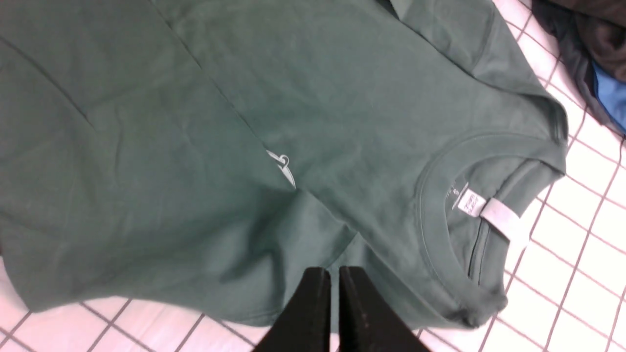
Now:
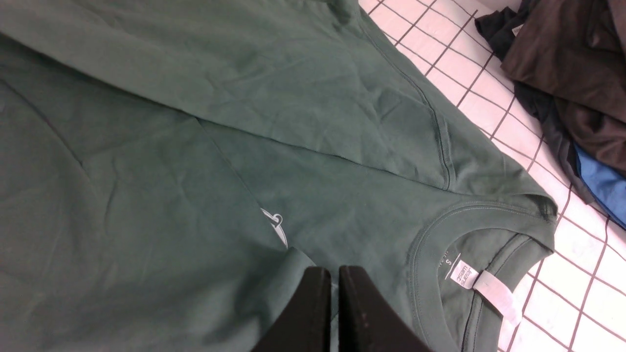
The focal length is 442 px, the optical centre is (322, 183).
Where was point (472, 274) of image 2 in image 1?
[479, 202]
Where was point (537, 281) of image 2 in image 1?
[545, 205]
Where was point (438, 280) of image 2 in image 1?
[446, 209]
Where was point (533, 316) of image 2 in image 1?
[540, 239]
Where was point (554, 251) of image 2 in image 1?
[565, 174]
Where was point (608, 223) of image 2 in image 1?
[623, 143]
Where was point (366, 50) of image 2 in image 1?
out of view
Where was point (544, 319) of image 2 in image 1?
[551, 242]
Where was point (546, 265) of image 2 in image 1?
[555, 188]
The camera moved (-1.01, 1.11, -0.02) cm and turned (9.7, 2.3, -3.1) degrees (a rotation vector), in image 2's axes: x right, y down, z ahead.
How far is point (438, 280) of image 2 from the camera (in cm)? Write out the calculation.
Match in image 1: (446, 209)
Lens distortion: small
With the camera's turn undone = (446, 209) rotated by (-9.7, -2.3, 3.1) degrees = (426, 291)
Parallax in x = 426 − 438 = -12 px
Pixels from centre = 426 − 322 = 104 px
Depth = (focal length × move right − pixels from centre × move ahead) ÷ parallax = (442 × (-1.01) − 104 × (-0.02)) ÷ (-12) = (-446.42 − (-2.08)) ÷ (-12) = -444.34 ÷ (-12) = 37.0 cm
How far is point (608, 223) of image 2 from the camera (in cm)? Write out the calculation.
Match in image 1: (623, 143)
Lens distortion: small
With the camera's turn undone = (623, 143) rotated by (-9.7, -2.3, 3.1) degrees = (598, 234)
Parallax in y = 234 − 223 = 11 px
Pixels from centre = 234 − 183 = 51 px
Depth = (focal length × move down − pixels from centre × move ahead) ÷ parallax = (442 × 1.11 − 51 × (-0.02)) ÷ 11 = (490.62 − (-1.02)) ÷ 11 = 491.64 ÷ 11 = 44.7 cm
